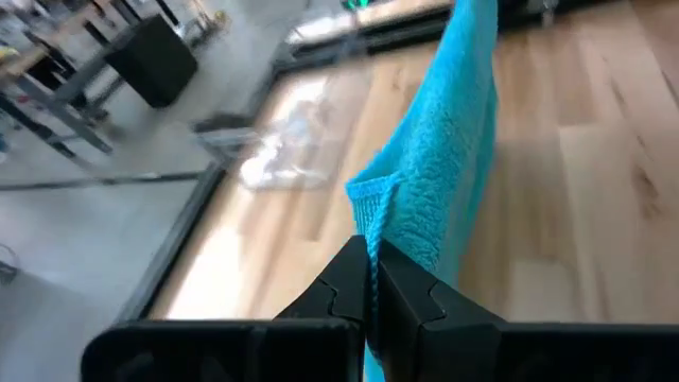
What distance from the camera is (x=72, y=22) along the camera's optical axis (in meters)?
2.73

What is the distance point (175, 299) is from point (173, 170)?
2.14 meters

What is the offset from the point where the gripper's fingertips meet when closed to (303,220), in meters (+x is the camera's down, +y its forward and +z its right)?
(0.010, 0.266, -0.051)

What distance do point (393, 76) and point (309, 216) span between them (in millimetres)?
238

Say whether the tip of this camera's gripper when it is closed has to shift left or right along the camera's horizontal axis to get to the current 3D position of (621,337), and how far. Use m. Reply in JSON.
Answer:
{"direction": "right", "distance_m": 0.019}

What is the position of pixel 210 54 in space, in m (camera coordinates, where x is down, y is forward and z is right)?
(-1.371, 3.364, -1.292)

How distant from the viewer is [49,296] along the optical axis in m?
1.95

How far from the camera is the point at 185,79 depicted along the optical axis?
306.4 cm

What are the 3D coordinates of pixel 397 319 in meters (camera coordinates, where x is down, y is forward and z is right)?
(0.026, 0.071, 0.012)

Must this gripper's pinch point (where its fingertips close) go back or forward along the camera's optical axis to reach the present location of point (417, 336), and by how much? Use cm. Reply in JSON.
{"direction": "back", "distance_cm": 5.0}

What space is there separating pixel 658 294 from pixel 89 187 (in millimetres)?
3214

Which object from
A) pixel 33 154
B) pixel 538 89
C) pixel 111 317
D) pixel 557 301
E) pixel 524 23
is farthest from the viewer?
pixel 33 154

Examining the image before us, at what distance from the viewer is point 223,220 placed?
429 millimetres

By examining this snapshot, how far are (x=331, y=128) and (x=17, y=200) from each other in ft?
12.41

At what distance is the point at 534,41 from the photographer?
16.04 inches

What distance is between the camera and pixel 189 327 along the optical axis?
0.03 meters

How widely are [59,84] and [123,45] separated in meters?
0.66

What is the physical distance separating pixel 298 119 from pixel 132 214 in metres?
2.07

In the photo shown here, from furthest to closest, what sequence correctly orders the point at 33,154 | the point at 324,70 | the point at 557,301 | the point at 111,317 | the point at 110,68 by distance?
the point at 33,154, the point at 110,68, the point at 111,317, the point at 324,70, the point at 557,301

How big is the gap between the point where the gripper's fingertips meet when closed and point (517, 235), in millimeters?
211

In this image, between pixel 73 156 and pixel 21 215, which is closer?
pixel 21 215

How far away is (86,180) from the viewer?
2717 millimetres

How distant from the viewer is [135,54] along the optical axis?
2.65 m

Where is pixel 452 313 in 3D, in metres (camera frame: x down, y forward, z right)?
(0.021, 0.060, 0.020)

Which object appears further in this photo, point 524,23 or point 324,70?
point 324,70

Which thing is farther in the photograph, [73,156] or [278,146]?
[73,156]

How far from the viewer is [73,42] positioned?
9.616 feet
